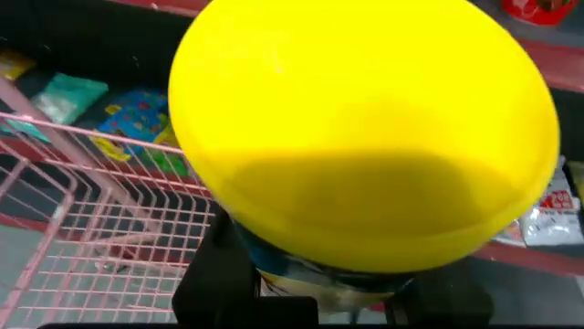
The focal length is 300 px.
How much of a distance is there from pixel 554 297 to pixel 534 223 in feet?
1.886

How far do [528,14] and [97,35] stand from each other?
2.792 ft

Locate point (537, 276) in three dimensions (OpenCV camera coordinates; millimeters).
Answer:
(846, 372, 1021)

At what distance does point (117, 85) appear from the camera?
2.557ft

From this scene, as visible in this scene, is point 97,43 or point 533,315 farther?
point 533,315

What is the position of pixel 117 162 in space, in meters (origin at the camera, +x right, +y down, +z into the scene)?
(-0.381, -0.015, 0.640)

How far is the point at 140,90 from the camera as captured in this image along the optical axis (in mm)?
765

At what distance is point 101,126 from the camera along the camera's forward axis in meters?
0.646

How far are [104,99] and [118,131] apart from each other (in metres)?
0.169

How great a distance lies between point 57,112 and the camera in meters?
0.685

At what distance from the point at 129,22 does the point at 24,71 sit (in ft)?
1.122

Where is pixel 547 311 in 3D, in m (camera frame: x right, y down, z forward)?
(0.827, 0.460, 0.957)

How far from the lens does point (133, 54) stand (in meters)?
0.743

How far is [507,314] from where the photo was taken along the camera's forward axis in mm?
940

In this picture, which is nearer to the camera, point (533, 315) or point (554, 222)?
point (554, 222)

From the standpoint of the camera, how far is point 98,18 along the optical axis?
68.8cm

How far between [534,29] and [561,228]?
537mm

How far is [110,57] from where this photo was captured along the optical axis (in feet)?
2.487

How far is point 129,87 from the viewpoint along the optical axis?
0.777 metres

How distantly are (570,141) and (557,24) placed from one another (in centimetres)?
64.4
